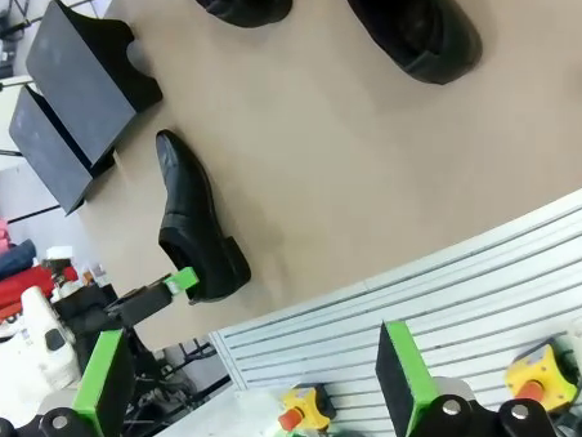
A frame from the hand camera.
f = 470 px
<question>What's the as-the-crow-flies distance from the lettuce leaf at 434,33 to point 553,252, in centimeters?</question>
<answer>not in view</answer>
